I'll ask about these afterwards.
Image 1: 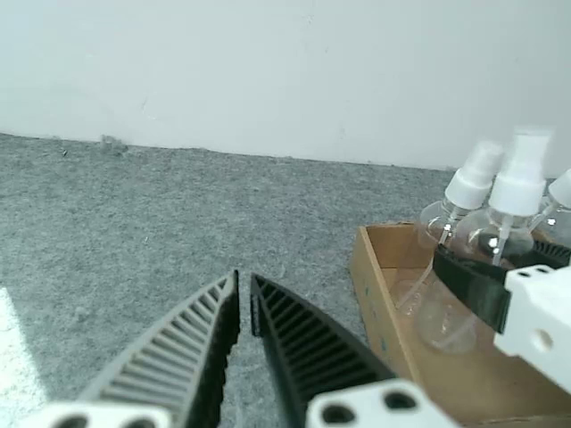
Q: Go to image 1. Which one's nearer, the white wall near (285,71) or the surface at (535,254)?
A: the surface at (535,254)
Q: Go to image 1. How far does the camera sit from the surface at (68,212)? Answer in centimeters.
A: 36.9 cm
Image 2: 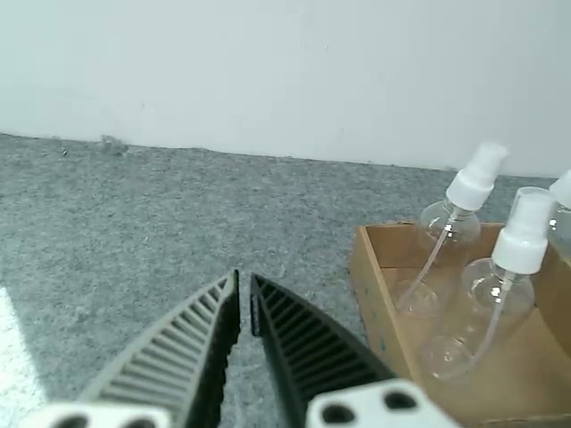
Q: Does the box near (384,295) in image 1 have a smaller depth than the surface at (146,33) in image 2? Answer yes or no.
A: yes
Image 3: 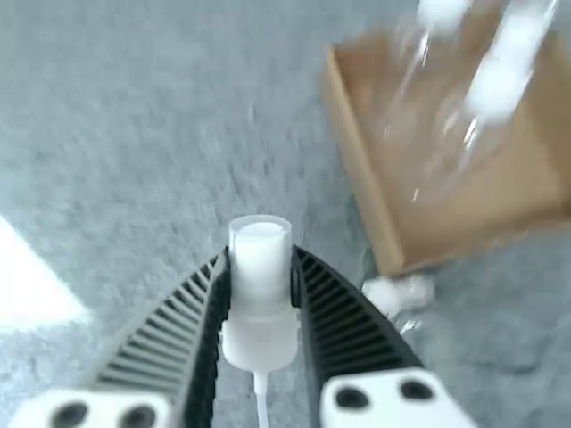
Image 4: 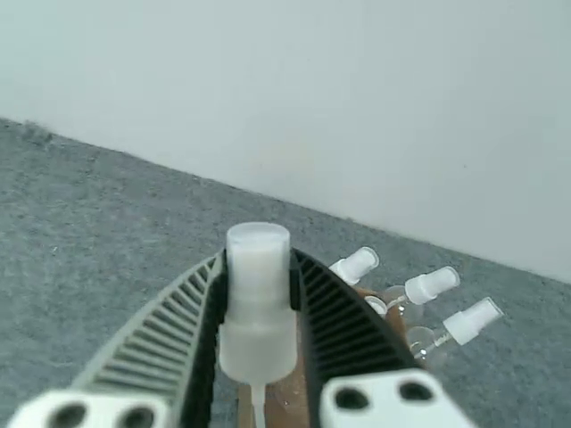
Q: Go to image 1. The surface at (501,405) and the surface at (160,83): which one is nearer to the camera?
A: the surface at (501,405)
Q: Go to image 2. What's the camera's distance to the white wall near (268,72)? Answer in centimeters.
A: 41.0 cm
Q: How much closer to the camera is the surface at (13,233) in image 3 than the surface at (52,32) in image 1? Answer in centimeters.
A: 10.3 cm
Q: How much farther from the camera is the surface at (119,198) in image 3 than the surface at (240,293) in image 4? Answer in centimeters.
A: 16.5 cm
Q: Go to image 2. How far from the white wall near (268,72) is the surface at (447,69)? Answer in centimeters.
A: 18.0 cm
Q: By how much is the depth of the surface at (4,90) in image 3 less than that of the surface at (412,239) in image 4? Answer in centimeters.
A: 25.6 cm
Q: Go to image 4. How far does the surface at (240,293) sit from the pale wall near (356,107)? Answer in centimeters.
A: 35.3 cm
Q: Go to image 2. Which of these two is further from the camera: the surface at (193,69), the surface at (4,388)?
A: the surface at (193,69)
